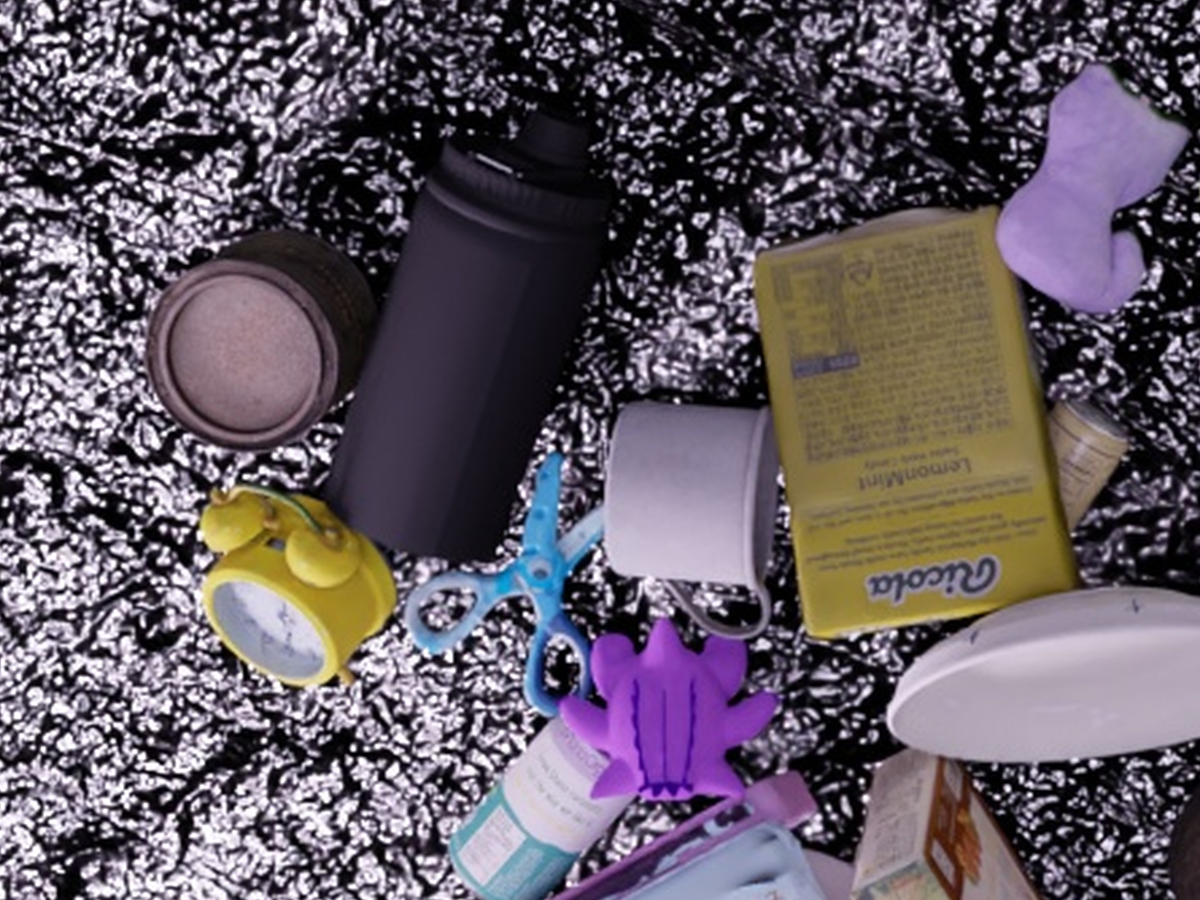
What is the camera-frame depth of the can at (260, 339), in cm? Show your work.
Edges: (146, 330), (374, 330)
Real size across the line of sight ~ 10.4 cm
Size in the image = 374 - 146 = 228 px
Focal length ~ 2470 px
Depth = focal length * real size / size in the image = 2470 * 10.4 / 228 = 112.7 cm
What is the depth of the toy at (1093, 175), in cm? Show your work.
Edges: (1139, 97), (1046, 296)
Real size across the line of sight ~ 9.6 cm
Size in the image = sqrt((1139 - 1046)**2 + (296 - 97)**2) = 220 px
Depth = focal length * real size / size in the image = 2470 * 9.6 / 220 = 107.8 cm
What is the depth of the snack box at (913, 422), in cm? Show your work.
Edges: (877, 220), (943, 619)
Real size across the line of sight ~ 18.0 cm
Size in the image = sqrt((943 - 877)**2 + (619 - 220)**2) = 404 px
Depth = focal length * real size / size in the image = 2470 * 18.0 / 404 = 110.0 cm
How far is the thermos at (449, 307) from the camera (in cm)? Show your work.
Edges: (550, 110), (400, 554)
Real size across the line of sight ~ 21.1 cm
Size in the image = sqrt((550 - 400)**2 + (554 - 110)**2) = 469 px
Depth = focal length * real size / size in the image = 2470 * 21.1 / 469 = 111.1 cm
